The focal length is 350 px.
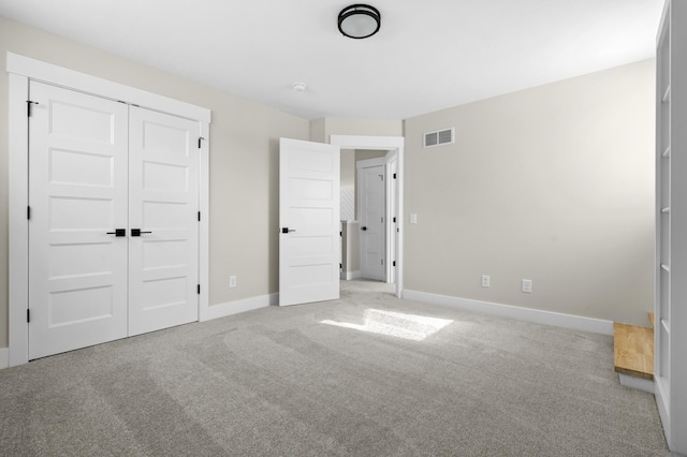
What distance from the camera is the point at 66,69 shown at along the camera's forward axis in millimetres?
2643

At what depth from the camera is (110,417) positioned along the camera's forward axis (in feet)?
5.74

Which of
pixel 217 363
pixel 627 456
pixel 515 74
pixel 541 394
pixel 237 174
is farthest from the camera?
pixel 237 174

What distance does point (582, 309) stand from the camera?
3281 mm

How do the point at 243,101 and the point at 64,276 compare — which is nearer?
the point at 64,276

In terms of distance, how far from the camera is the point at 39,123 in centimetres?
251

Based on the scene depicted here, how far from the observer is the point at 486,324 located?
11.1ft

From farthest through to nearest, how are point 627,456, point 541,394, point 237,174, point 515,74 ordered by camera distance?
point 237,174, point 515,74, point 541,394, point 627,456

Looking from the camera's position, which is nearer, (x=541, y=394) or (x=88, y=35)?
(x=541, y=394)

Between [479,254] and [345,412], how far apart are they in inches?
107

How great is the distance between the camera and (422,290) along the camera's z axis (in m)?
4.44

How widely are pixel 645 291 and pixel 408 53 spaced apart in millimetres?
2869

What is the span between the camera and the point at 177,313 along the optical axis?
3346mm

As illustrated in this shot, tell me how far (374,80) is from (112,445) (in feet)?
10.9

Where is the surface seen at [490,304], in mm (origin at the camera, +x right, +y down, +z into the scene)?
(1619, 836, 3840)

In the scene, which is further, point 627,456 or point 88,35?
point 88,35

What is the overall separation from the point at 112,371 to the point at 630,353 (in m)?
3.47

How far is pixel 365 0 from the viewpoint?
2.20m

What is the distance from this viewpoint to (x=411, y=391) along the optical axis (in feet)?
6.72

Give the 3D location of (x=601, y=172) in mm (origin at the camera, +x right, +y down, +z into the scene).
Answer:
(2362, -516, 3180)

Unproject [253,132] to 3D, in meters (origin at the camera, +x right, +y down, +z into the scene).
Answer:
(-1.04, -1.12, 4.04)

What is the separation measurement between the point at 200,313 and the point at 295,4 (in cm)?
286

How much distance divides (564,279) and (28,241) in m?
4.49
